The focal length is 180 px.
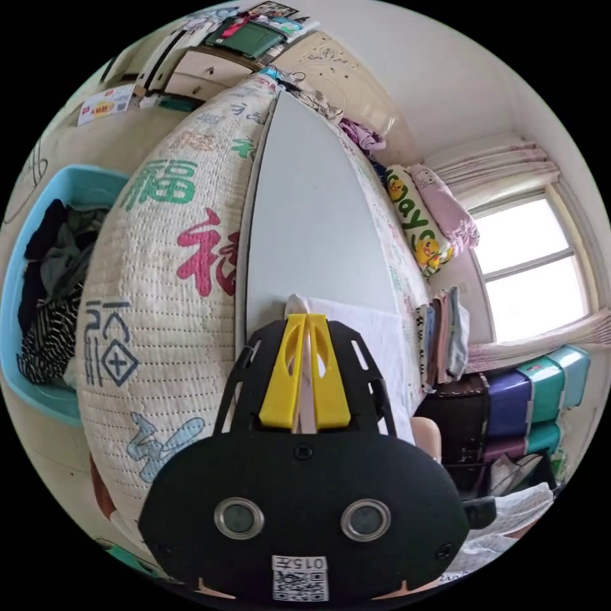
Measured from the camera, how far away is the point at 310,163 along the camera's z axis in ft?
1.10

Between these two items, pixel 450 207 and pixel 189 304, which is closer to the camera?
pixel 189 304

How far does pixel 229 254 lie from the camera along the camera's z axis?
17.7cm

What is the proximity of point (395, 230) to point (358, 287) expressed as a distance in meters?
0.80

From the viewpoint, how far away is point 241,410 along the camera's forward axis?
62 mm

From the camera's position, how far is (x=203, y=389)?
0.409 feet

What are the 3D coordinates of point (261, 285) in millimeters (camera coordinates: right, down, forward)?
(-47, -26, 175)

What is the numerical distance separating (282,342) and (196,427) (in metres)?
0.11

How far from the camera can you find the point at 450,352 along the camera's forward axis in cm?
58.8

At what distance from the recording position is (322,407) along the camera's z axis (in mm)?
65

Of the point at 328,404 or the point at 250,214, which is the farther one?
the point at 250,214

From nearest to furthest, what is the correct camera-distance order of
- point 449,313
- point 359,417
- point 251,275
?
point 359,417, point 251,275, point 449,313

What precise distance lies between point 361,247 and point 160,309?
0.39m

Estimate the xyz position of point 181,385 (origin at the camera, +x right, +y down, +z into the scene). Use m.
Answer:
(-0.100, 0.058, 0.113)

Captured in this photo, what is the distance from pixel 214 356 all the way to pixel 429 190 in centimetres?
159.7

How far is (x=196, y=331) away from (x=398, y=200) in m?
1.58

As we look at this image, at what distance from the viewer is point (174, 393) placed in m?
0.11

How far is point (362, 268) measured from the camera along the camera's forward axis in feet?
1.15

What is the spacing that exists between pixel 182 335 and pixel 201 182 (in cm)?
18.5

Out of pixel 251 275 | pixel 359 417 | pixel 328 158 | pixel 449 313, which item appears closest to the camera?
pixel 359 417

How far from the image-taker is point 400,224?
109.5 cm

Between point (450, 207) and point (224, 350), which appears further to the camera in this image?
point (450, 207)

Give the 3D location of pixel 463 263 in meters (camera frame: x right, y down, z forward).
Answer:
(1.436, -0.435, 1.236)
